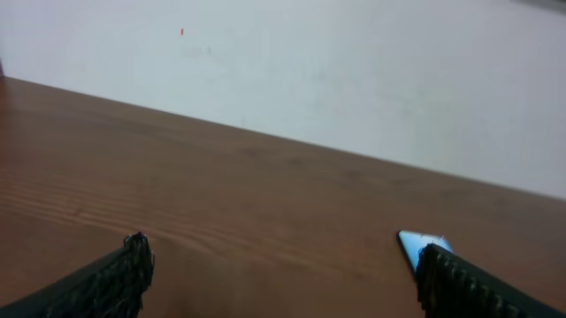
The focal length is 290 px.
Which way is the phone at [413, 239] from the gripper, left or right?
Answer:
right
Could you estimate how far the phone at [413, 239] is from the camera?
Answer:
It's 15.8 inches away.
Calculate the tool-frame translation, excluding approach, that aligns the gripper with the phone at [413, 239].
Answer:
It's 7.1 inches right and 8.1 inches down.
